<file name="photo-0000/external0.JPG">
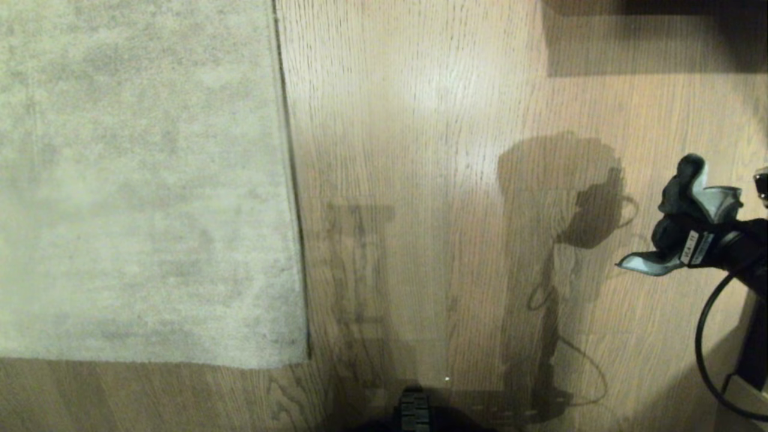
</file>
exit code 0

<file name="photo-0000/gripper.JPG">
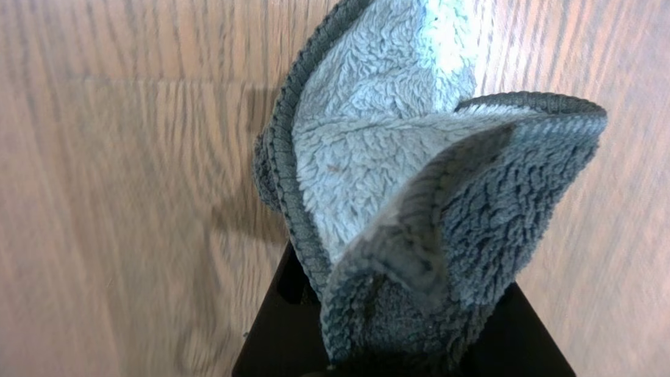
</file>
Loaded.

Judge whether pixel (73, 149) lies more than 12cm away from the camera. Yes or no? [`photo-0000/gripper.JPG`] Yes.
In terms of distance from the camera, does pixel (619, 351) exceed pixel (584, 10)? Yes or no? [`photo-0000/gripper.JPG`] Yes.
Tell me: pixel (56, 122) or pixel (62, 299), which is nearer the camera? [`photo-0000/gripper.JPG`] Pixel (56, 122) is in front.
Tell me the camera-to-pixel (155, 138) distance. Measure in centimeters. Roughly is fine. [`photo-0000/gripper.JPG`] I'd say 25cm.
